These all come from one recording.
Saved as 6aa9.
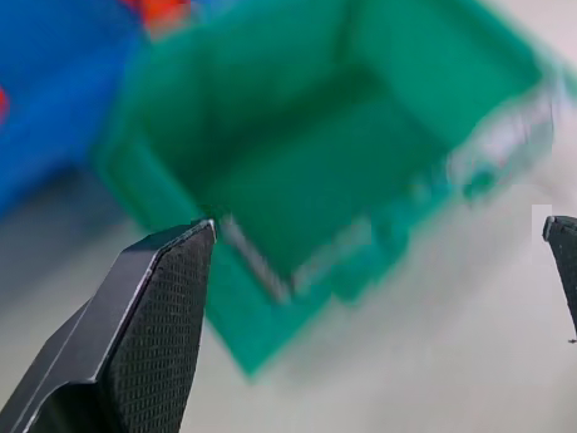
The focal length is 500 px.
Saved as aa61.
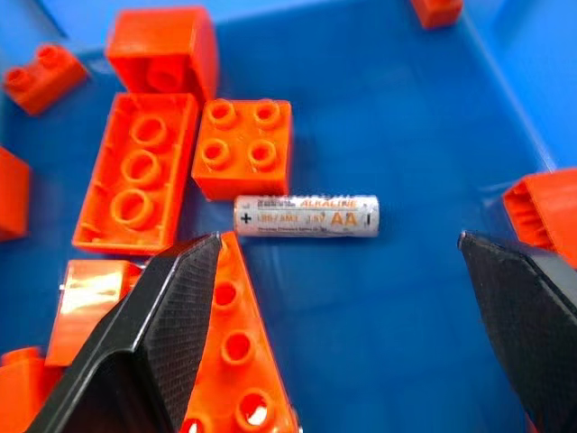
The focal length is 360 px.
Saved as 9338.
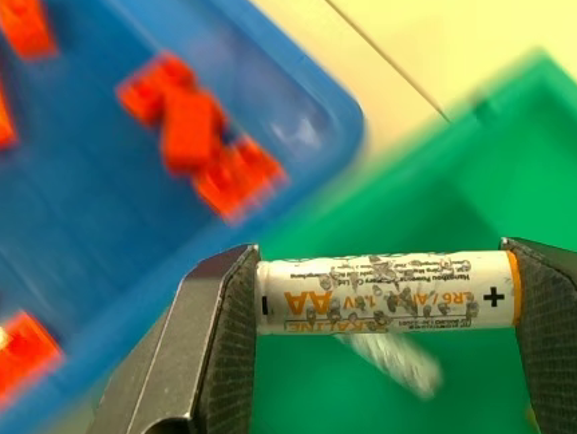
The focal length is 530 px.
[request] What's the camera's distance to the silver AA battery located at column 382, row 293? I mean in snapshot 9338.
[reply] 9.4 centimetres
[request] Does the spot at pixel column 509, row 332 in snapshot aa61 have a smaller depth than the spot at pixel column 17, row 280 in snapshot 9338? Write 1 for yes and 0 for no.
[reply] 1
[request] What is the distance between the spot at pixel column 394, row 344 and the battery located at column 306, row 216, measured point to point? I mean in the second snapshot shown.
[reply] 4.9 centimetres
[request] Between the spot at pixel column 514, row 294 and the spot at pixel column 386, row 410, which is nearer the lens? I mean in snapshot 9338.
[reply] the spot at pixel column 514, row 294
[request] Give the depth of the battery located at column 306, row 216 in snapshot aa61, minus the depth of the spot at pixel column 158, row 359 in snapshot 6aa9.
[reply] 4.9 centimetres
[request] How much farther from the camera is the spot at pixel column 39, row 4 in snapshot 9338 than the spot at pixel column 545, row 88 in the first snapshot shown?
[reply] 3.3 centimetres
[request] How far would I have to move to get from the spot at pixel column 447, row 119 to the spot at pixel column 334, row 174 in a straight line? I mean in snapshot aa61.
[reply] 5.2 centimetres
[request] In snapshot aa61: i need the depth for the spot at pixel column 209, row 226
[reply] 13.1 centimetres
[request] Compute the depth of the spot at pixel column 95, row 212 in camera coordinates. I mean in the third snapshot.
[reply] 21.9 centimetres
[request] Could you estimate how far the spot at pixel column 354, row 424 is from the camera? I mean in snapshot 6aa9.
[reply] 19.3 centimetres
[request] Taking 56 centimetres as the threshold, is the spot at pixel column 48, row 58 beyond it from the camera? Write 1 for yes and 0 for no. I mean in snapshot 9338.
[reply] 0
